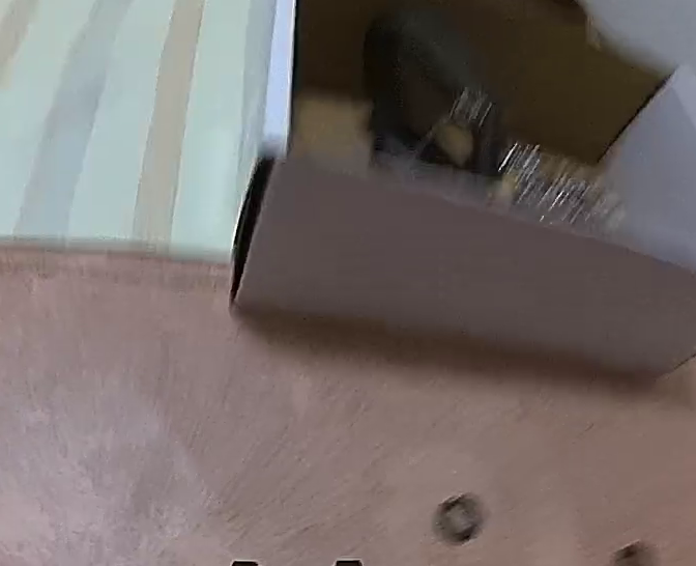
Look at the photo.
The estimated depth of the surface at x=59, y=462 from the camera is 15.1 cm.
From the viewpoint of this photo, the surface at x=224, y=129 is 23.6 cm away.
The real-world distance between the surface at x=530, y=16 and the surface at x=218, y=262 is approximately 15.6 cm.
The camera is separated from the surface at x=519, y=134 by 28.3 cm.
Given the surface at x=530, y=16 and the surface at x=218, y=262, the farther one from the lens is the surface at x=530, y=16.
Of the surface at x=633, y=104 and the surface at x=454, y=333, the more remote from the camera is the surface at x=633, y=104.
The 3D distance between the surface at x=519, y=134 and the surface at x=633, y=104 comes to 5.7 cm.
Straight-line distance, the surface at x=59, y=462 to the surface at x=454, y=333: 13.0 cm.
